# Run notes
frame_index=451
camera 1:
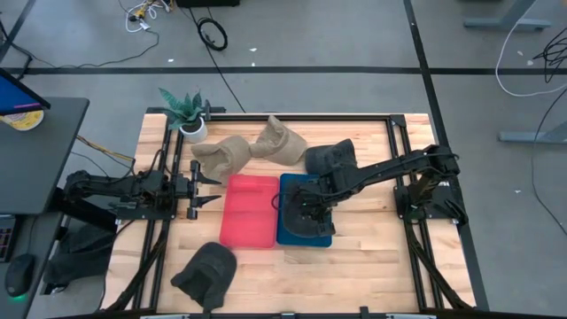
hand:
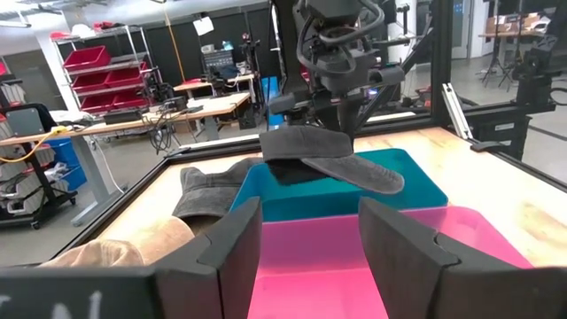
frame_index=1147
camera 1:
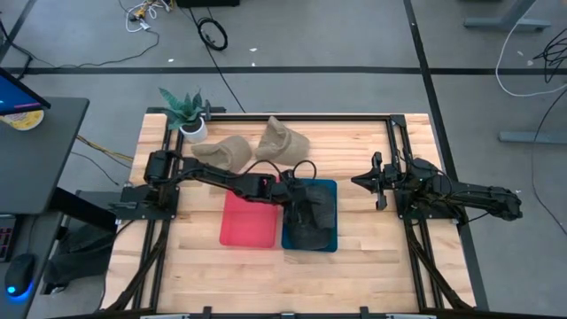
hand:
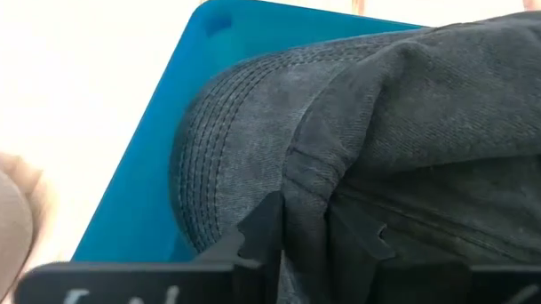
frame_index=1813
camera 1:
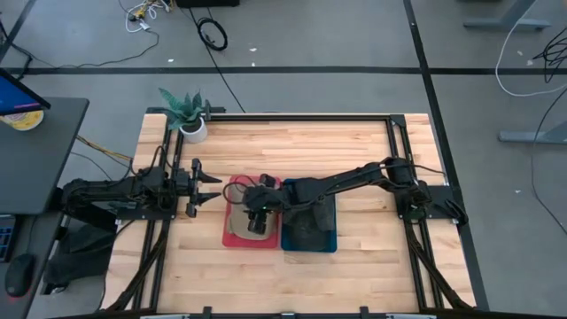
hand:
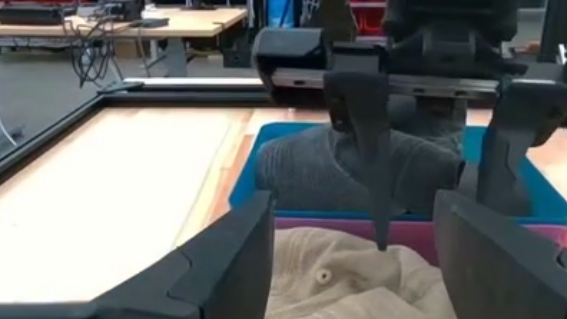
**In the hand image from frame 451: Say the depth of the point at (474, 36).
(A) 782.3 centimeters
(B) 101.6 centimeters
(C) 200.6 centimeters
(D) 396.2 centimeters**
(D)

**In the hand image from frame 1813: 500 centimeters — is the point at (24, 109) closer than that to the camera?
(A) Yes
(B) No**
(A)

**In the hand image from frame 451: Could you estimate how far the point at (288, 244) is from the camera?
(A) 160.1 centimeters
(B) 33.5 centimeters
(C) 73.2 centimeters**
(B)

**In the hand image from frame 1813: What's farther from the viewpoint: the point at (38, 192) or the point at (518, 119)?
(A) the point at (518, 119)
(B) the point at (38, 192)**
(B)

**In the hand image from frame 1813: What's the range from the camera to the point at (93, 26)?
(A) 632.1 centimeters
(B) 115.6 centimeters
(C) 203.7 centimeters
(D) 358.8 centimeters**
(C)

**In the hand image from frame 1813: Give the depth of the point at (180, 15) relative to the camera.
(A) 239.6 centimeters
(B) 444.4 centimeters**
(A)

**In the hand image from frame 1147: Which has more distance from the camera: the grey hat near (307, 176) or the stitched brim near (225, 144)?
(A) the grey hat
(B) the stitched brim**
(B)

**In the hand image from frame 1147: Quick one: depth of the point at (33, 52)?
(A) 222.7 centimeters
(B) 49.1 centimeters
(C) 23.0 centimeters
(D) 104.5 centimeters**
(C)

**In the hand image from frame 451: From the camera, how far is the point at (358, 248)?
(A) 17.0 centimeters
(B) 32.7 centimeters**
(B)

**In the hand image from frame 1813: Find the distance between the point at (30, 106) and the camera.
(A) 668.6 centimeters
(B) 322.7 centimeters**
(B)

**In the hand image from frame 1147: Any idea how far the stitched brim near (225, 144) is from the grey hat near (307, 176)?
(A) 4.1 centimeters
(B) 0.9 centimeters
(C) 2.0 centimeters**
(A)

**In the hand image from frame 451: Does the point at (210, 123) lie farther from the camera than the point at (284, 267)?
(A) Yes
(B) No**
(A)

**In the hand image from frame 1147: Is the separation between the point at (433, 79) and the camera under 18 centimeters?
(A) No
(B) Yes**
(B)

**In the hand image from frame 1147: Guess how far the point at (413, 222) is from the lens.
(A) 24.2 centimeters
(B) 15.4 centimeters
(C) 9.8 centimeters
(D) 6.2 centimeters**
(C)

